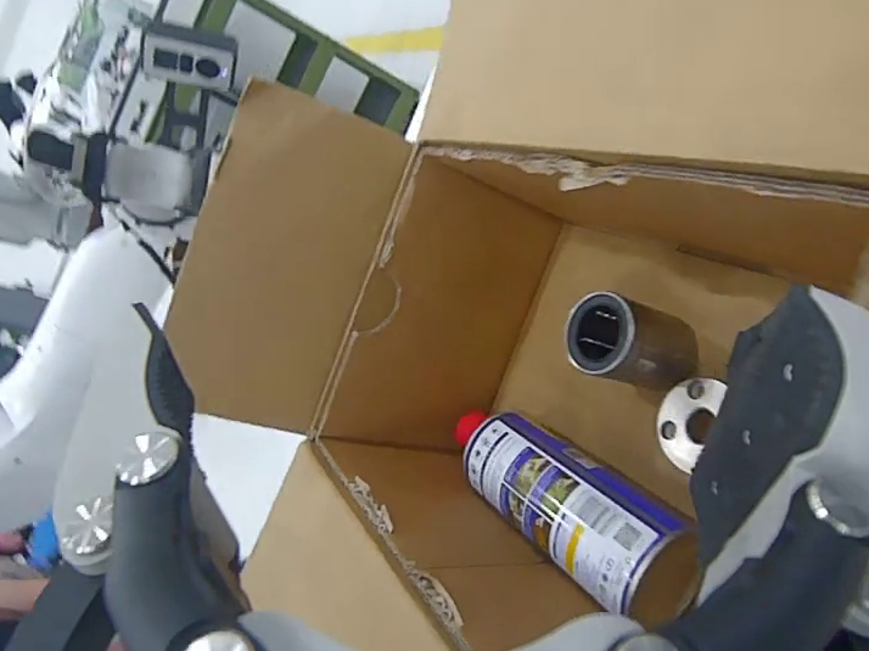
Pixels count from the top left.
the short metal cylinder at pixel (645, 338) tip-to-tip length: 8.3 cm
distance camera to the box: 22.6 cm
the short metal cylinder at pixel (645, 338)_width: 4.7 cm
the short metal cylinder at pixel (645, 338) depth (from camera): 34.4 cm
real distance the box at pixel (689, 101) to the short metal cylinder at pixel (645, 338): 15.9 cm
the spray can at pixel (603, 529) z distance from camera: 31.7 cm
